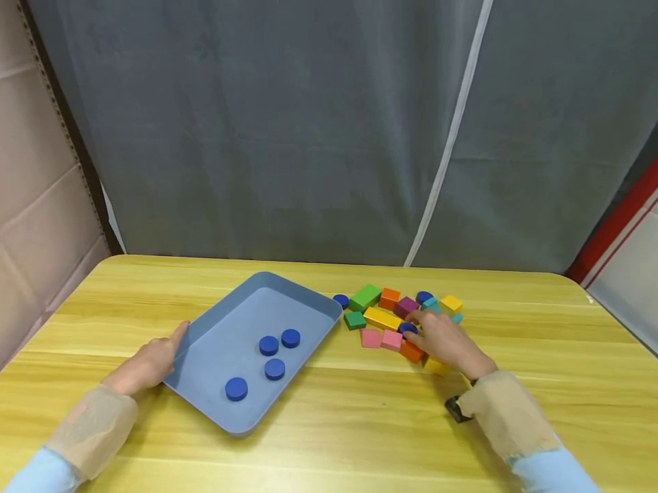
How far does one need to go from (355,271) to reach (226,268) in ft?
0.889

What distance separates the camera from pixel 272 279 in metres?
0.584

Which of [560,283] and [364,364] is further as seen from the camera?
[560,283]

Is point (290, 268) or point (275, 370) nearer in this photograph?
point (275, 370)

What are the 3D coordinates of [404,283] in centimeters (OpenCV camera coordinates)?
(14.5, 8.1, 64.6)

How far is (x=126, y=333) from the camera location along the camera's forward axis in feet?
1.625

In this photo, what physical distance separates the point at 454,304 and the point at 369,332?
16.4 centimetres

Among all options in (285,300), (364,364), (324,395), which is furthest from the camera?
(285,300)

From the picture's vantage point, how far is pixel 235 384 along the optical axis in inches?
16.70

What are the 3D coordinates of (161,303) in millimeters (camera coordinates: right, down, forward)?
(-305, 116, 553)

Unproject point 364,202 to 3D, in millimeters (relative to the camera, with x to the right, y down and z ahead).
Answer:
(64, -89, 601)

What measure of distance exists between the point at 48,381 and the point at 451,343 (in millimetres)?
564

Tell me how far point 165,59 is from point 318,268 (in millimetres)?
476

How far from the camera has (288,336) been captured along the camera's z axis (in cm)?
50.3

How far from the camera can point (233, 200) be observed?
0.590m

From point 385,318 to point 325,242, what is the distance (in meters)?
0.204

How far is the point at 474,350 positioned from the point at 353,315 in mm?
197

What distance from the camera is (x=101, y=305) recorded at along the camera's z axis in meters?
0.533

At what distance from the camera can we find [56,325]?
1.606 feet

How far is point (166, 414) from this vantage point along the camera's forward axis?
0.399 m

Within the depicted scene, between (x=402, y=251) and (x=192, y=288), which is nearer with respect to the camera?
(x=192, y=288)

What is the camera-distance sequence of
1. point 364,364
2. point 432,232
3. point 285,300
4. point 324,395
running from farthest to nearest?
point 432,232 > point 285,300 > point 364,364 > point 324,395

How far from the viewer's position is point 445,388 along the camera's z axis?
47.7cm
